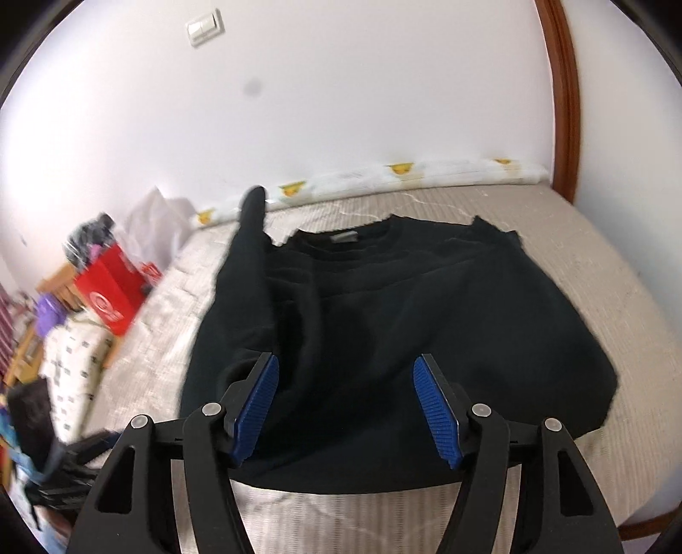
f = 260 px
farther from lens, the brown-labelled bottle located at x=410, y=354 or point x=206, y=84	Brown-labelled bottle not visible.
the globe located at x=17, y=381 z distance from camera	Globe not found.
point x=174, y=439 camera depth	0.06 metres.
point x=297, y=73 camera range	0.43 metres.
